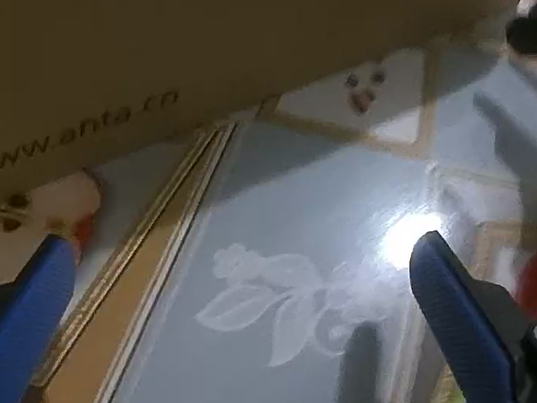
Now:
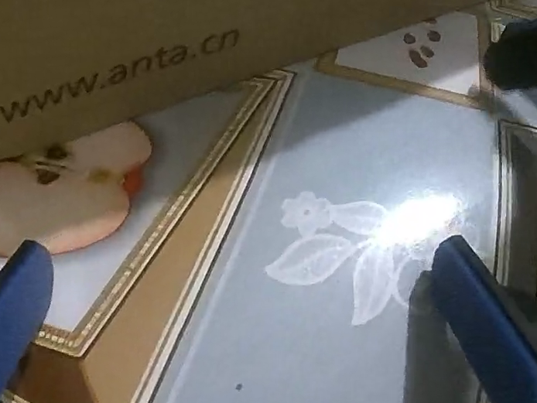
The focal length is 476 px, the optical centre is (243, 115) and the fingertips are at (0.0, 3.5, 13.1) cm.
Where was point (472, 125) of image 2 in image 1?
[405, 174]
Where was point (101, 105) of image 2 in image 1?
[55, 160]
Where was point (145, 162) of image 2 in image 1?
[95, 212]
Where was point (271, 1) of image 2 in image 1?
[207, 61]
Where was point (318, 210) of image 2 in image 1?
[247, 262]
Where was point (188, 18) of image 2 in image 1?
[128, 84]
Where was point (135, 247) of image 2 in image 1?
[86, 292]
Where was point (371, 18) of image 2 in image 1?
[314, 64]
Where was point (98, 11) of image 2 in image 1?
[42, 85]
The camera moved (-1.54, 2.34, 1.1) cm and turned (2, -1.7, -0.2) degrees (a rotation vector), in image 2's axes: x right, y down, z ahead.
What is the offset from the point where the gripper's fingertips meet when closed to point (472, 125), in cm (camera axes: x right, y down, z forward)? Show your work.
Same point in image 1: (405, 174)
Lens distortion: large, but it mostly cancels out here
With the camera's turn undone = (405, 174) rotated by (-2, 1.7, 0.2) degrees = (422, 192)
Shift in y = 192 − 125 = 67 px
Pixels from centre = 192 − 115 = 77 px
Depth = (focal length × move down − pixels from centre × move ahead) / shift = (476 × 2.34 − 77 × 1.1) / 67 = (1113.84 − 84.7) / 67 = 1029.14 / 67 = 15.4 cm
Right of the camera ≈ 8.0 cm
Down from the camera ≈ 0.4 cm
Offset = (right, down, depth) − fingertips = (8.0, 0.4, 15.4) − (0.0, 3.5, 13.1) = (8.0, -3.1, 2.3) cm
Is that point where the fingertips would close? no
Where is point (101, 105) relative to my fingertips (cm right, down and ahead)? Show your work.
Same point in image 1: (55, 160)
Lens distortion: large, but it mostly cancels out here
With the camera's turn undone = (55, 160) rotated by (-2, 1.7, 0.2) degrees = (70, 176)
Shift in y = 176 − 105 = 71 px
Pixels from centre = 176 − 115 = 61 px
Depth = (focal length × move down − pixels from centre × move ahead) / shift = (476 × 2.34 − 61 × 1.1) / 71 = (1113.84 − 67.1) / 71 = 1046.74 / 71 = 14.7 cm
Right of the camera = (x − centre x) × depth / focal length = (101 − 243) × 14.7 / 476 = -4.4 cm
Down from the camera = (y − centre y) × depth / focal length = (105 − 115) × 14.7 / 476 = -0.3 cm
Offset = (right, down, depth) − fingertips = (-4.4, -0.3, 14.7) − (0.0, 3.5, 13.1) = (-4.4, -3.8, 1.6) cm
Is that point where the fingertips would close? no
